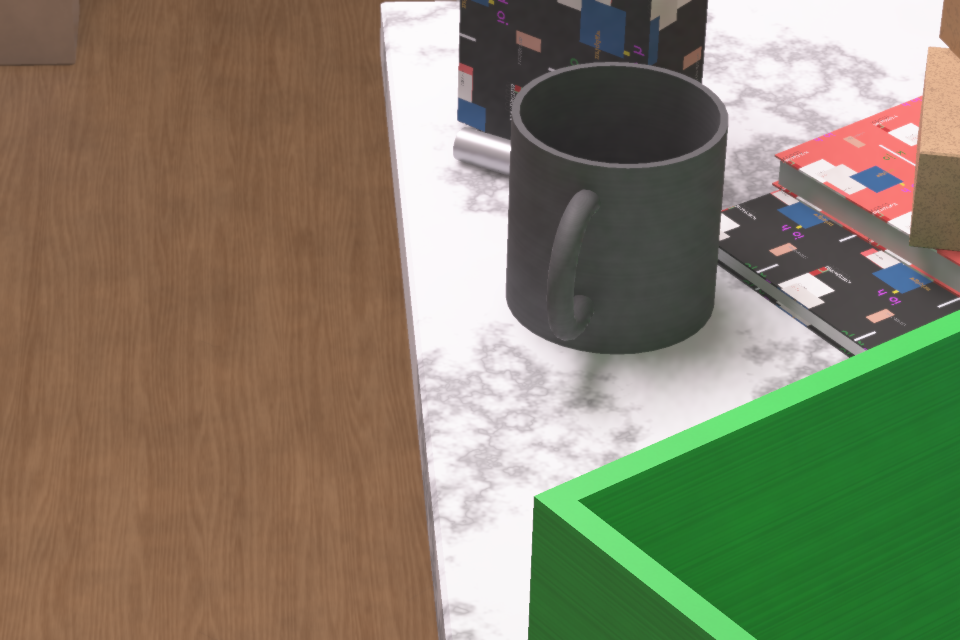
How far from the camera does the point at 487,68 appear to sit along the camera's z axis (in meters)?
1.277

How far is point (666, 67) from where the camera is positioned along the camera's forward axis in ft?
4.042

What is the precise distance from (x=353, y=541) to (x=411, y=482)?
0.293 ft

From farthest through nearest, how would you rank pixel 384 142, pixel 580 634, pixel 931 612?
1. pixel 384 142
2. pixel 931 612
3. pixel 580 634

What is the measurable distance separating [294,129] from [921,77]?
1.567m

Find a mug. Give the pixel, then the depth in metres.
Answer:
[611,221], 1.122 metres

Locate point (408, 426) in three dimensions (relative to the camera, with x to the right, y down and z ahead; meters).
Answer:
(-0.058, 0.086, 2.463)

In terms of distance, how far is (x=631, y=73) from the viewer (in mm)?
1177

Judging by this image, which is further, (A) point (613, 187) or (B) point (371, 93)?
(B) point (371, 93)

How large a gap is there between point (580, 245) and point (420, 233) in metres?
0.138

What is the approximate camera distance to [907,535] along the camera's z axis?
79.7cm

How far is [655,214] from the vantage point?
112.3 cm

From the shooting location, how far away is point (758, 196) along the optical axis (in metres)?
1.256

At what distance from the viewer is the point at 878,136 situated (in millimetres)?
1253

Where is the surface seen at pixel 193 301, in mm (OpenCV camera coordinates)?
(-246, -16, 2611)

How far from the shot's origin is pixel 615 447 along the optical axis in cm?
110.3

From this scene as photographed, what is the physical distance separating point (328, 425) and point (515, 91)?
47.66 inches

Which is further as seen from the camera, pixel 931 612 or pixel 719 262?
pixel 719 262
